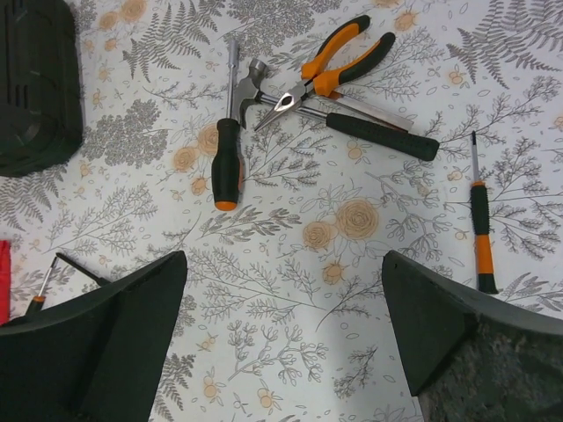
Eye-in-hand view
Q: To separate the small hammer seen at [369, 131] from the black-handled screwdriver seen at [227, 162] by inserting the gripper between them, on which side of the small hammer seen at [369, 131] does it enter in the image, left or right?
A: Left.
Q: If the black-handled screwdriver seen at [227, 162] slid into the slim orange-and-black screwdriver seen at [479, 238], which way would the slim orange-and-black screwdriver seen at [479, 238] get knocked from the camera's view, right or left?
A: Right.
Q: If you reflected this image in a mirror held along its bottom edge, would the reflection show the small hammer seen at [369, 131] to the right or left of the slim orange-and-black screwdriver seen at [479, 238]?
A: Left.
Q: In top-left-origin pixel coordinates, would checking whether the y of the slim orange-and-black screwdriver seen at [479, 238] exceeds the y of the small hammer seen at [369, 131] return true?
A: Yes.
